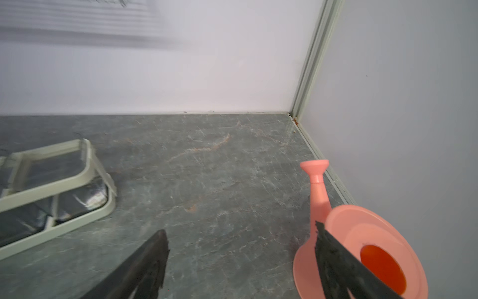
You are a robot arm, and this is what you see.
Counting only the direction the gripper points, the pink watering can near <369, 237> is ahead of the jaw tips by 6 cm.
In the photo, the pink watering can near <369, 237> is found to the right of the gripper.
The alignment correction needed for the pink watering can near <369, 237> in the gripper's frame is 14 cm right and 8 cm down.
